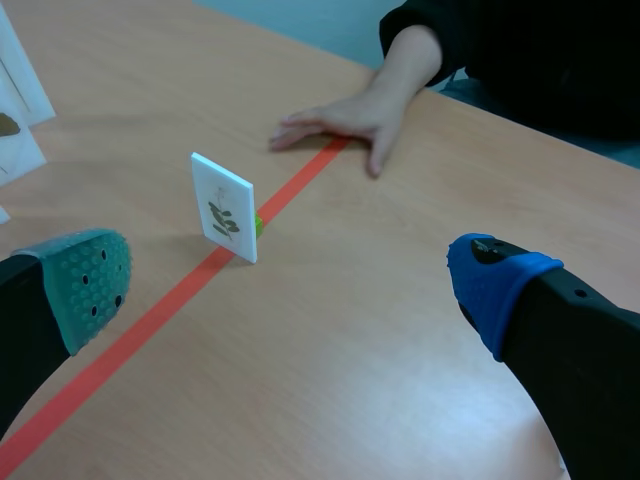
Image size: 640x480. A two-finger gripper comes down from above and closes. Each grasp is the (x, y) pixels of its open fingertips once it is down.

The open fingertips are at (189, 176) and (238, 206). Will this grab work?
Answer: No

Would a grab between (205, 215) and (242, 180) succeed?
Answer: Yes

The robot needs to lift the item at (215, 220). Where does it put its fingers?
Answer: [[187, 178], [259, 218]]

